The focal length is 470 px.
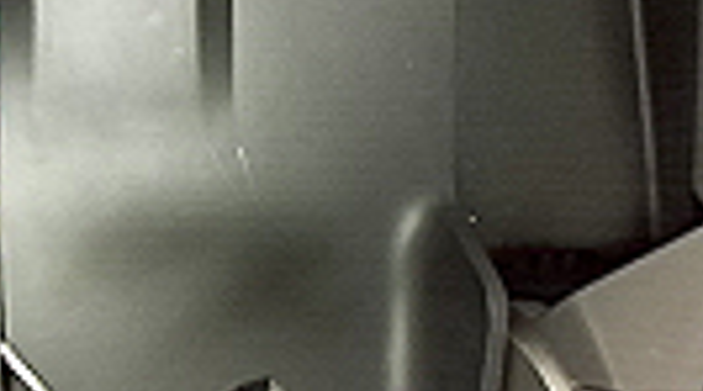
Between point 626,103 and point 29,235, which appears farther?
point 626,103

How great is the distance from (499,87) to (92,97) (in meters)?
0.24

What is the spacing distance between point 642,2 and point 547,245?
0.660 ft

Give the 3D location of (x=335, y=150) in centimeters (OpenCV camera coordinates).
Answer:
(-0.8, -2.3, 24.6)

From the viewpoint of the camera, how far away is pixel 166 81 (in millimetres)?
215

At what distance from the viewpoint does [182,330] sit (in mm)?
220

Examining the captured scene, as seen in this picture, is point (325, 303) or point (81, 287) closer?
point (81, 287)

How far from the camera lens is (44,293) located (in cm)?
19.8

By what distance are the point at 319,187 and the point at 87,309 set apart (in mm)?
122

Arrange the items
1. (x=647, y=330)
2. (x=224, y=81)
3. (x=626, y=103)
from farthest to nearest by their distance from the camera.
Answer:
(x=626, y=103)
(x=224, y=81)
(x=647, y=330)

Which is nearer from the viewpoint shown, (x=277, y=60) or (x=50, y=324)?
(x=50, y=324)

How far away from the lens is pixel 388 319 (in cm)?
25.7

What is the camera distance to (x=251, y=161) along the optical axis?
231 millimetres

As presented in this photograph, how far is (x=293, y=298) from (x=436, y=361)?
8.3cm

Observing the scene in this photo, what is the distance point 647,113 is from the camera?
1.191 feet

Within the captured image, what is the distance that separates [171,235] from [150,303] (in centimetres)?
3.3

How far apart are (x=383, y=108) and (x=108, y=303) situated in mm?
166

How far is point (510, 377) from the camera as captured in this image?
23.6 centimetres

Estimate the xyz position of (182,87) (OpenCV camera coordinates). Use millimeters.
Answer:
(-78, -50, 217)

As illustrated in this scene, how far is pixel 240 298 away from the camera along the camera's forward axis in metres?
0.23

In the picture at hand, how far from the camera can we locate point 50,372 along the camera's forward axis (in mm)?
199

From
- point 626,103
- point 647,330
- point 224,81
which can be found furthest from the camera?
point 626,103

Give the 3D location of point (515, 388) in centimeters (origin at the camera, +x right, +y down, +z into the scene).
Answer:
(8.0, 9.5, 23.3)
